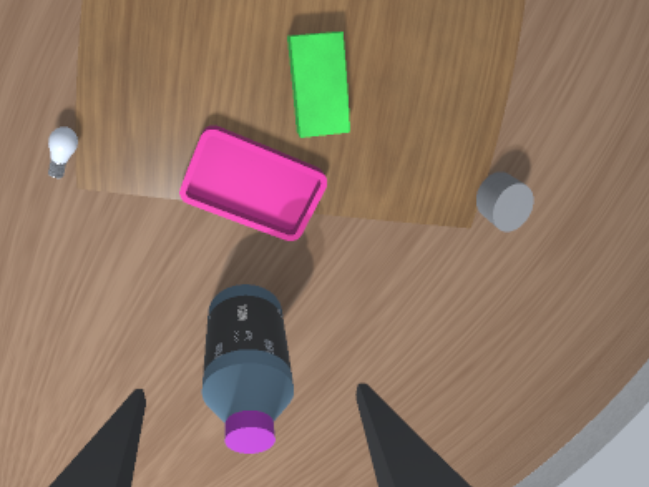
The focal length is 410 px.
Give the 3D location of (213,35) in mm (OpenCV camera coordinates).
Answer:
(-67, -129, 227)

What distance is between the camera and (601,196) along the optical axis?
1.180ft

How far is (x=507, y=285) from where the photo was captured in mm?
381

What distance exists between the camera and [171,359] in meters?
0.348

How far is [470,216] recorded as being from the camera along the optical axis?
330 mm

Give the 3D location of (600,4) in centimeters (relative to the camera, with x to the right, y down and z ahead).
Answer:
(25.3, -19.3, 26.4)

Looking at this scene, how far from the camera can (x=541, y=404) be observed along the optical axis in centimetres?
52.4

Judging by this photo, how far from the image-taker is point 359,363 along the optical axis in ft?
1.278

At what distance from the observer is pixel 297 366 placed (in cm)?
37.6

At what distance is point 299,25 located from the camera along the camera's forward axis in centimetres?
23.4
